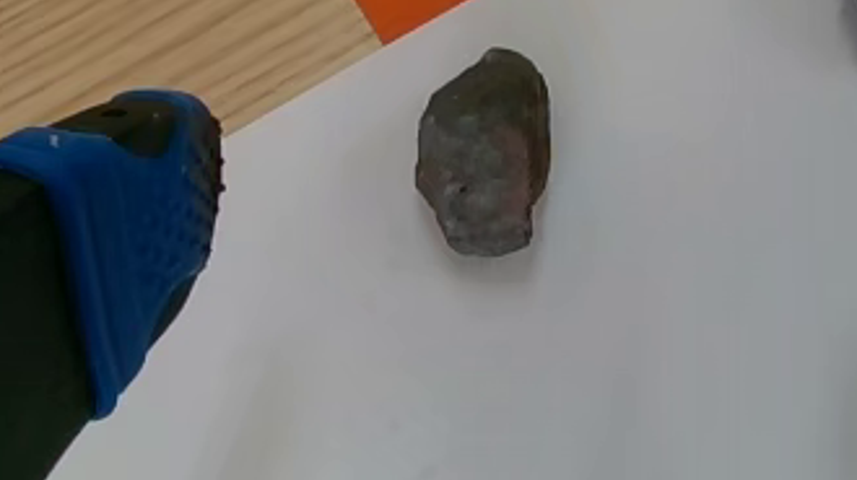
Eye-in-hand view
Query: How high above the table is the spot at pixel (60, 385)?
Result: Roughly 5.7 cm.
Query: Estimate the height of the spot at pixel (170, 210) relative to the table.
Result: Roughly 5.3 cm.
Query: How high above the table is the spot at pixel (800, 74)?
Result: Roughly 0.0 cm.
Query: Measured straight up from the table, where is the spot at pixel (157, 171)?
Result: Roughly 5.7 cm.
